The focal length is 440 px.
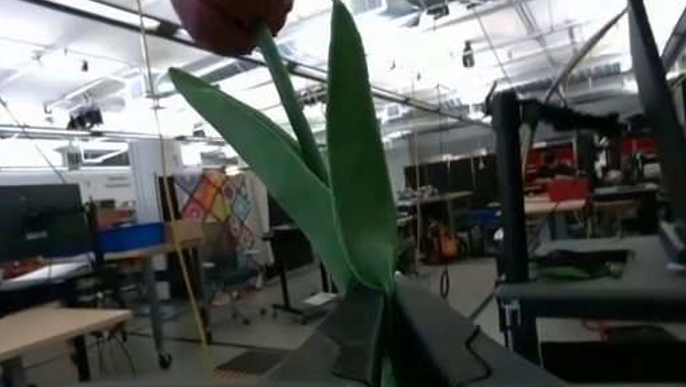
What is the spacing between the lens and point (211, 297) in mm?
4659

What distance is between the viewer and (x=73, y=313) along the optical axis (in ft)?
6.141

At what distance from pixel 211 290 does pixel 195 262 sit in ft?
1.888

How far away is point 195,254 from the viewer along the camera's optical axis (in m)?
4.096

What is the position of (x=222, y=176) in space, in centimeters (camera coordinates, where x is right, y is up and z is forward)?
(-149.9, 20.2, 542.7)

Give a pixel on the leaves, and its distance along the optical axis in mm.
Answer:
(369, 260), 97 mm

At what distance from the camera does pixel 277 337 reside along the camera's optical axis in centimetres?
390.8

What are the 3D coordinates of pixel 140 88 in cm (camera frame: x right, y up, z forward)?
(-246.3, 127.5, 534.7)

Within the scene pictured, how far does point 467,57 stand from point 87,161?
4.792 m

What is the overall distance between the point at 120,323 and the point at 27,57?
153.88 inches

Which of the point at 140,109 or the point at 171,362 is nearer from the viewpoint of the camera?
the point at 171,362

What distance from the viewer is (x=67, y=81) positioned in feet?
16.449

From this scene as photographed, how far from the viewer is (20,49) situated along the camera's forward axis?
417.4cm

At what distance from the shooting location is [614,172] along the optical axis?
3.930 m

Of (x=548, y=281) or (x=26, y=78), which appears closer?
(x=548, y=281)

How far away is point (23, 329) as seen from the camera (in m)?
1.697

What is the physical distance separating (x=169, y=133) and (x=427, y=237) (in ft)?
11.564

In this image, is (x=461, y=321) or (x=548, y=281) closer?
(x=461, y=321)
